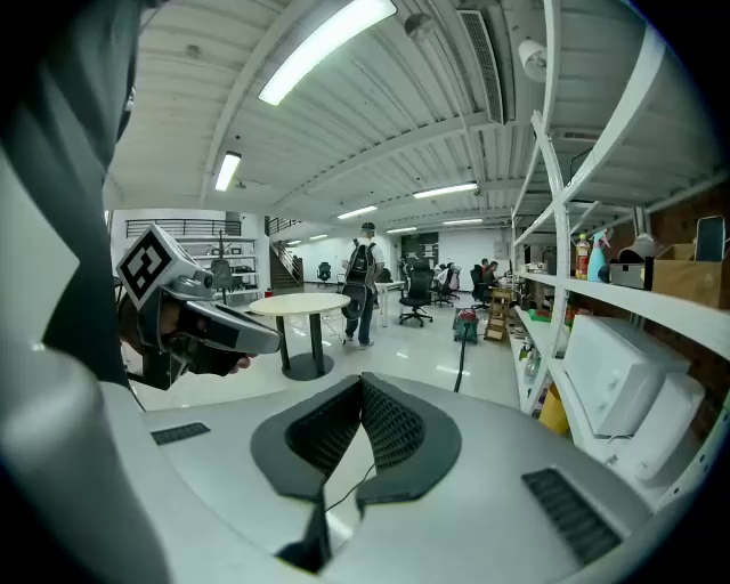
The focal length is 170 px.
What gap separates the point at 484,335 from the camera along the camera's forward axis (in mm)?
2314

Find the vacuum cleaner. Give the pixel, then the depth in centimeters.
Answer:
(465, 325), 224.0 centimeters

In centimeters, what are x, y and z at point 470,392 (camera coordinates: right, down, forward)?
(96.6, 91.9, 125.7)

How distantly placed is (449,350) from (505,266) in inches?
223.43

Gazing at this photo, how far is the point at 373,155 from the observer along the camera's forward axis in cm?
222.8

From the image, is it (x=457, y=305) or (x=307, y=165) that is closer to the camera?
(x=307, y=165)

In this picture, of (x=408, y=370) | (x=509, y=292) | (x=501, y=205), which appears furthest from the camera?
(x=501, y=205)

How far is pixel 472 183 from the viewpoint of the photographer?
2447mm

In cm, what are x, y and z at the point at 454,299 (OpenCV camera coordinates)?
(314.9, 32.3, 547.3)

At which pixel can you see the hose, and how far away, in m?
(459, 371), 1.603 m

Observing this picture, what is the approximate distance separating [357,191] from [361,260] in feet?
8.603

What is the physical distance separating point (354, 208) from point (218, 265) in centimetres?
394.4

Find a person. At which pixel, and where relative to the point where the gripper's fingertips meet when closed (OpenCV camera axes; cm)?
(361, 274), offset (-0.8, -24.9, 204.2)

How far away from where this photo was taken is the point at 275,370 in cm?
170.8

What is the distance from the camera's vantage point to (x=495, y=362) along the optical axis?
164.9cm

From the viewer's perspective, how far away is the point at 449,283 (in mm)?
4356

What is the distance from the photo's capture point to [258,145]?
1.829m

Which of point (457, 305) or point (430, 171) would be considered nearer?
point (430, 171)

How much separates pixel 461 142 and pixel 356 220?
425.3 centimetres

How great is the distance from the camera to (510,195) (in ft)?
10.778
